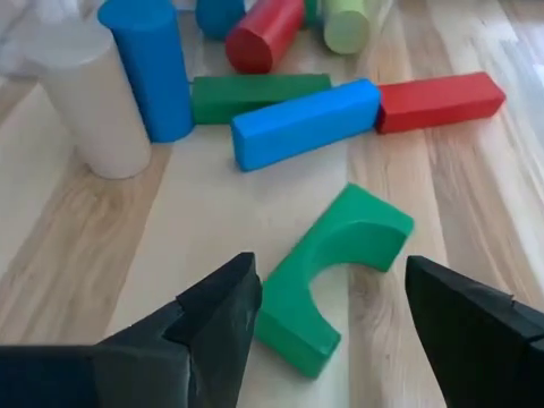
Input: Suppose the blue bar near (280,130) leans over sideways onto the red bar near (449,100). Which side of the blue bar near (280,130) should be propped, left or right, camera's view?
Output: Right
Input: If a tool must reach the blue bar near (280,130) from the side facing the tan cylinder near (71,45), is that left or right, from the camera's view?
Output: Left
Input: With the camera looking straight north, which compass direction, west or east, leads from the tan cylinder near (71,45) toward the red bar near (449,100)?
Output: East
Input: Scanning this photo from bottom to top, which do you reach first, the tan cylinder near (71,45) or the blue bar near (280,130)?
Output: The blue bar
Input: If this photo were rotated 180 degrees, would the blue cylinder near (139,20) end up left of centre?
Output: No
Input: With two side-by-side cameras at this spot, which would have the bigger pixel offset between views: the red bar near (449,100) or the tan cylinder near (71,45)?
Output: The tan cylinder
